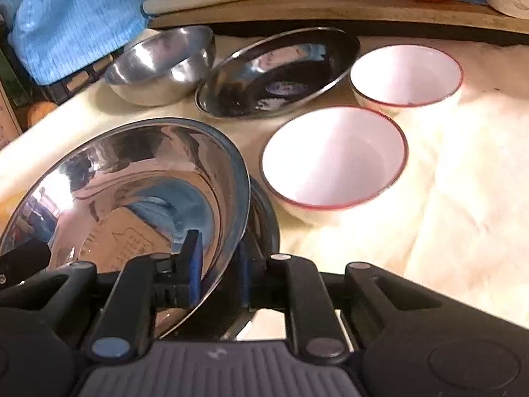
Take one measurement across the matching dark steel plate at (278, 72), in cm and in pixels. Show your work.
True size ≈ 15.0 cm
Edge pixels: (200, 110), (357, 39)
Size in pixels = √((357 - 200)² + (110 - 39)²) = 172 px
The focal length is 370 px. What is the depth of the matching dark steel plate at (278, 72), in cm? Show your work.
Distance = focal length × true size / size in pixels = 370 × 15.0 / 172 = 32.3 cm
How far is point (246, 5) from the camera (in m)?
0.35
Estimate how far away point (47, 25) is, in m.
0.37
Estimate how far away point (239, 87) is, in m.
0.34
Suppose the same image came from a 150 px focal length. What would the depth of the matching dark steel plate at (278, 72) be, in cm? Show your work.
Distance = focal length × true size / size in pixels = 150 × 15.0 / 172 = 13.1 cm
